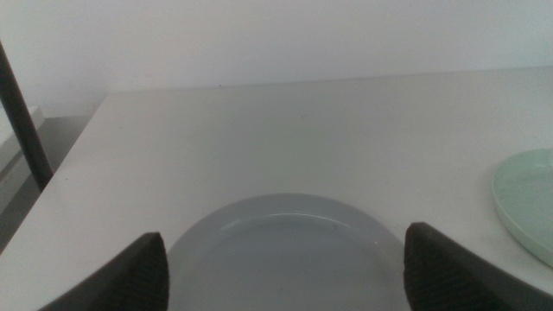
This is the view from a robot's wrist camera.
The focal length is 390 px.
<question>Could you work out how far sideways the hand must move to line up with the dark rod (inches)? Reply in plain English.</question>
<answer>Best guess: 10.3 inches to the left.</answer>
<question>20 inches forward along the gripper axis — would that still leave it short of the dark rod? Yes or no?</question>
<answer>No</answer>
